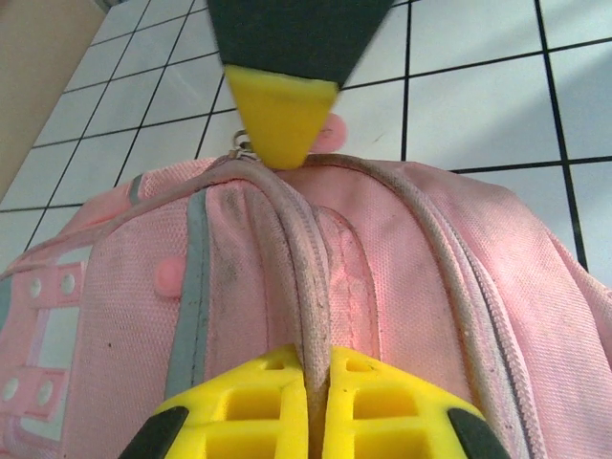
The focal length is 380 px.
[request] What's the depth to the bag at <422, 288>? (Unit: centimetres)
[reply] 10.3 cm
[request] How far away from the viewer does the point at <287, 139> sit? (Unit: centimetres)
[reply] 12.6 cm
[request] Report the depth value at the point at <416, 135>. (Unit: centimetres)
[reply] 28.6 cm
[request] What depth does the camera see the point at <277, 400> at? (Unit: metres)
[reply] 0.070 m
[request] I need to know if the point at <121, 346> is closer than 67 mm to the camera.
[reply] no
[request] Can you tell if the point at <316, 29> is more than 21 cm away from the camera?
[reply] no
